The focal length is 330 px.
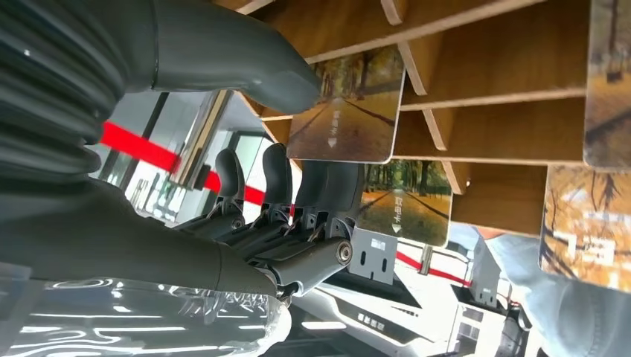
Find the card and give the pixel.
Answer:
(350, 111)

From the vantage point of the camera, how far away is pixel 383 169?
0.769ft
